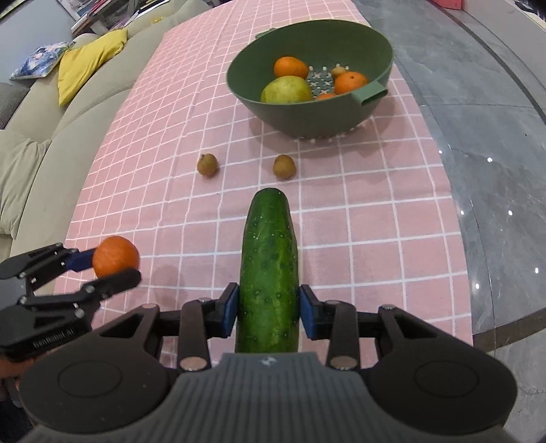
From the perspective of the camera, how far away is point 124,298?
0.300m

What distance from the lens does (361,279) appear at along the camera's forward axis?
0.714 feet

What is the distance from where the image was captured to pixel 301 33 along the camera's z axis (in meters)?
0.286

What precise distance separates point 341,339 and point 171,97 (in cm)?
53.2

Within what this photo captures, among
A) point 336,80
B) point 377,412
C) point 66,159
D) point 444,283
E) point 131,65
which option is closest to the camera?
point 377,412

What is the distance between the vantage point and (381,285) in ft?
0.687

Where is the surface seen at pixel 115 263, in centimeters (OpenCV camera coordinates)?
(-13.0, 2.9, 18.6)

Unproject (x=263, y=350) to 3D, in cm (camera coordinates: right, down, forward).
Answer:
(-0.3, 5.7, 11.0)

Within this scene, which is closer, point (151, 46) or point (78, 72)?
point (151, 46)

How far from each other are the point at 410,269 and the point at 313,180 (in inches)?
5.35

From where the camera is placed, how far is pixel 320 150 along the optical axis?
0.920 ft

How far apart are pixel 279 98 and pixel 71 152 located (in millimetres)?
695

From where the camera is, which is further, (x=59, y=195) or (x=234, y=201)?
(x=59, y=195)

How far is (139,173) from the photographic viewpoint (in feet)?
1.255

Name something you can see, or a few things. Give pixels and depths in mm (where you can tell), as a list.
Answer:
- green cucumber [269, 266]: 132 mm
- grey marble floor [478, 136]: 602 mm
- yellow-green pear-like fruit [285, 89]: 253 mm
- beige sofa [34, 143]

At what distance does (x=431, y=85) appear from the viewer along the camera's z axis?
2.384 ft

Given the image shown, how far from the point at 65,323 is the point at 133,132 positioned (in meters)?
0.448

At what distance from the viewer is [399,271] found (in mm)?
208
